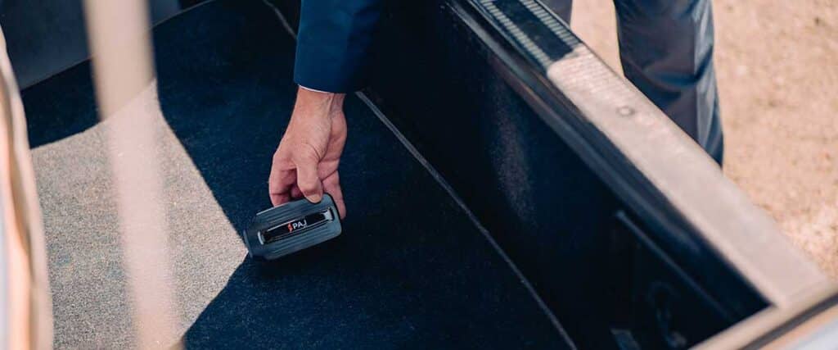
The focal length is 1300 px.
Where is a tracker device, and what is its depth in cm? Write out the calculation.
Position in the image: (291, 228)
Edges: (245, 243), (337, 212)
Span in the image = sqrt((337 - 245)^2 + (243 - 212)^2) = 97 px
True span ≈ 9.8 cm
Depth = focal length * true span / span in the image = 1300 * 9.8 / 97 = 131.3 cm
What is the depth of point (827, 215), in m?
1.572
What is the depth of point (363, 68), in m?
1.254
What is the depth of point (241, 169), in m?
1.433
